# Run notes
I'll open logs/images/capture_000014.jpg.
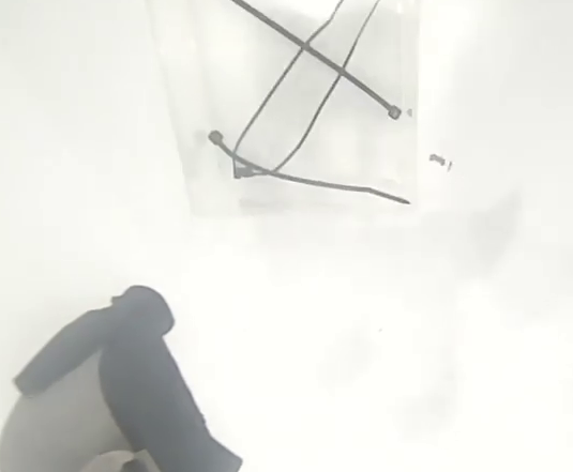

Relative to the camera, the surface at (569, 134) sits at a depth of 22 centimetres.
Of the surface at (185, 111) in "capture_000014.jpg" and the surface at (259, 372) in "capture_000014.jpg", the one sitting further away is the surface at (259, 372) in "capture_000014.jpg".
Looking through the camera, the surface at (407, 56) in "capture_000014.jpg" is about 23 centimetres away.
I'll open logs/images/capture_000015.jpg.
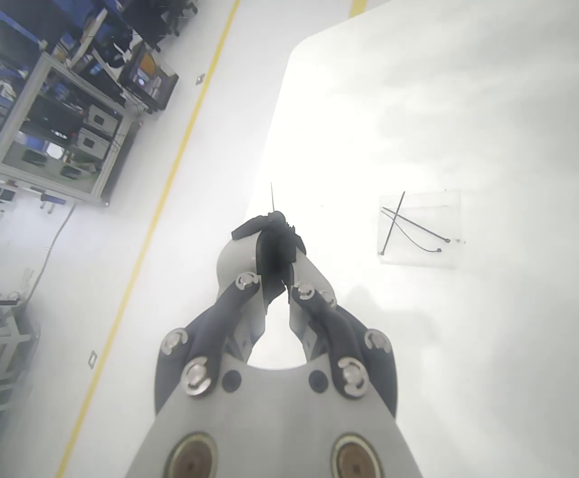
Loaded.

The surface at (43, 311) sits 268 centimetres from the camera.
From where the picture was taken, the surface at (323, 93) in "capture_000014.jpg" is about 24 centimetres away.
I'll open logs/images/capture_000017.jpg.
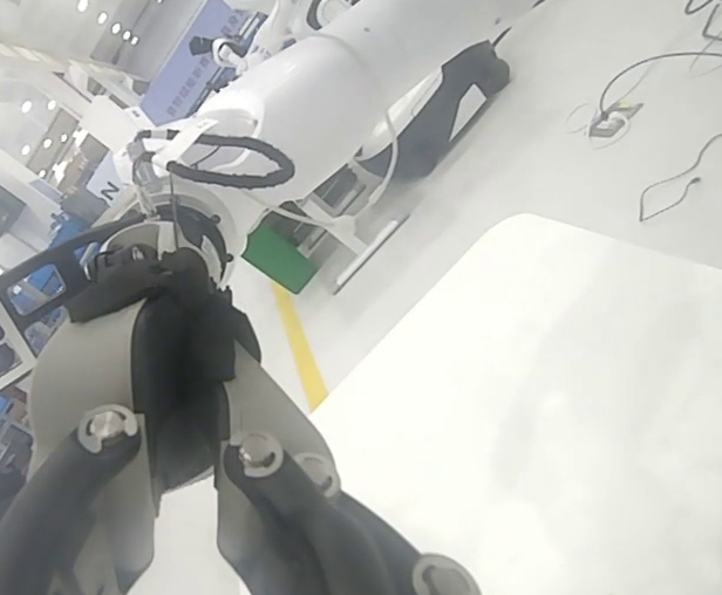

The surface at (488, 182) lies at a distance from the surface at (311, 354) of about 102 centimetres.
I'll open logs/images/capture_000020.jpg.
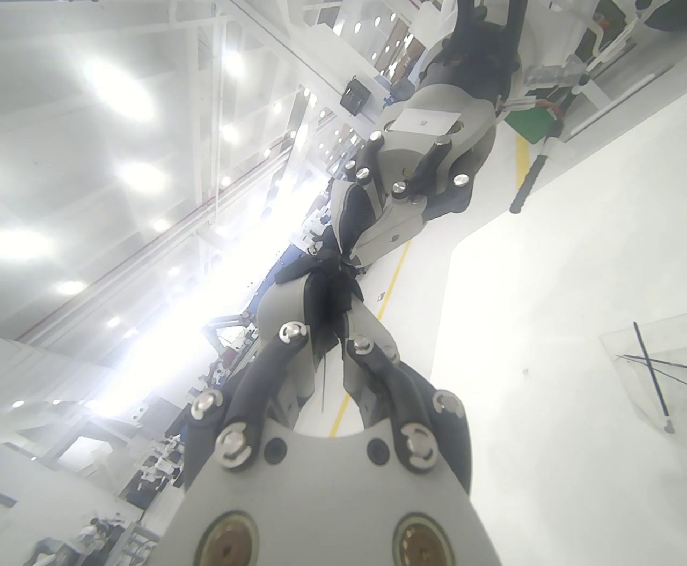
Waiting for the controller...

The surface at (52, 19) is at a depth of 472 centimetres.
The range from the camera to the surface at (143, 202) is 841 centimetres.
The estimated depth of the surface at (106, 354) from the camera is 1030 centimetres.
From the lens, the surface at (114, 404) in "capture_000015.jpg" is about 154 centimetres away.
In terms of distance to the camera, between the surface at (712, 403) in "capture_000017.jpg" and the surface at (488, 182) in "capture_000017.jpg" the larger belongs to the surface at (488, 182) in "capture_000017.jpg".
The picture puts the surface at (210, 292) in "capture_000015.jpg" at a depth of 138 centimetres.
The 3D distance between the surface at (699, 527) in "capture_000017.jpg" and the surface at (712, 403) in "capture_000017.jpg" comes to 9 centimetres.
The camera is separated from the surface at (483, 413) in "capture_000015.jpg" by 22 centimetres.
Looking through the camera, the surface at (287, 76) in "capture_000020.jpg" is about 835 centimetres away.
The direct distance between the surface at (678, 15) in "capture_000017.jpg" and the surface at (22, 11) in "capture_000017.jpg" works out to 1152 centimetres.
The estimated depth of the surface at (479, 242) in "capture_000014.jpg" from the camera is 25 centimetres.
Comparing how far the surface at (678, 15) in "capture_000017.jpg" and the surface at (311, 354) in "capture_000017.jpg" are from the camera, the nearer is the surface at (678, 15) in "capture_000017.jpg".
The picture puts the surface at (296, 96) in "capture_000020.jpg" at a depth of 905 centimetres.
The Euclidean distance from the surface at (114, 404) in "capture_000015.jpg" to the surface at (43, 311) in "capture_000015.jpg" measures 220 centimetres.
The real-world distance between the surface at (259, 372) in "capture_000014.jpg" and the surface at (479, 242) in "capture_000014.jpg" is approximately 15 centimetres.
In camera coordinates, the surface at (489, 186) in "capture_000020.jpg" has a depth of 244 centimetres.
